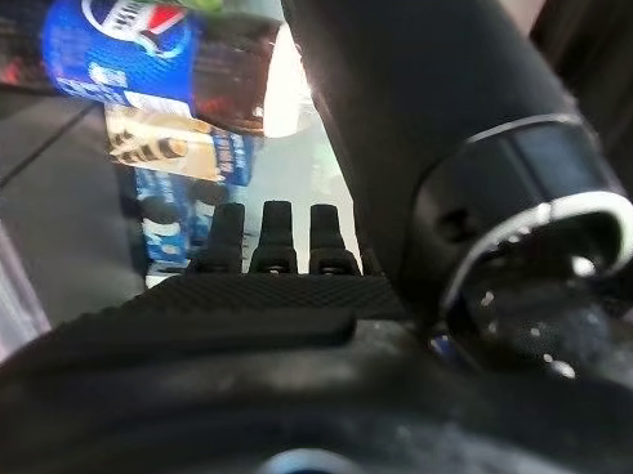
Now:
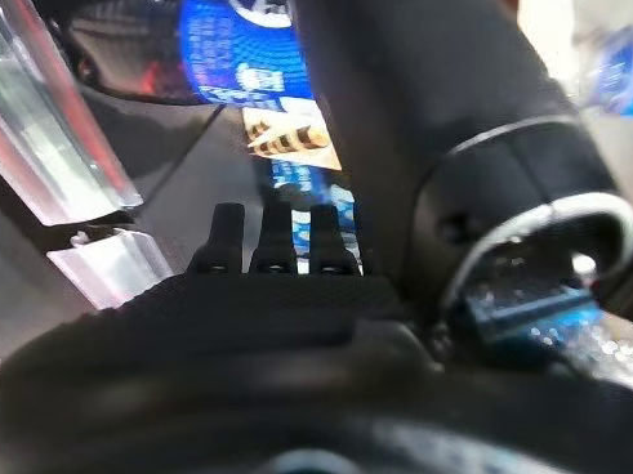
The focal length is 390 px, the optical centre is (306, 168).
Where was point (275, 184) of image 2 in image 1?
[138, 196]
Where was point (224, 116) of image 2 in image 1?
[85, 123]
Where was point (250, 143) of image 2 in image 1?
[112, 151]
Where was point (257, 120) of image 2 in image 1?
[121, 129]
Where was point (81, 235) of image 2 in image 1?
out of view
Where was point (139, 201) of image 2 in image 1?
out of view
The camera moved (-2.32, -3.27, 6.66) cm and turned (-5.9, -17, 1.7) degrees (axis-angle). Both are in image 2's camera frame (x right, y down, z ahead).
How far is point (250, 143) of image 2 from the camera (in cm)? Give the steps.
Match in image 1: (112, 151)
Lens distortion: small
With the camera's turn undone = (112, 151) rotated by (5.9, 17, -1.7) degrees = (239, 117)
Disparity in y = 117 - 143 = -26 px
Pixels from centre = 117 - 168 = -51 px
Depth = (focal length × move down - pixels from centre × move ahead) / disparity = (390 × (-3.27) - (-51) × 6.66) / (-26) = (-1275.3 - (-339.66)) / (-26) = -935.64 / (-26) = 36.0 cm
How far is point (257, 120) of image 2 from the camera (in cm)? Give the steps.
Match in image 1: (121, 129)
Lens distortion: small
With the camera's turn undone = (121, 129) rotated by (5.9, 17, -1.7) degrees = (246, 96)
Disparity in y = 96 - 120 = -24 px
Pixels from centre = 96 - 168 = -72 px
Depth = (focal length × move down - pixels from centre × move ahead) / disparity = (390 × (-3.27) - (-72) × 6.66) / (-24) = (-1275.3 - (-479.52)) / (-24) = -795.78 / (-24) = 33.2 cm
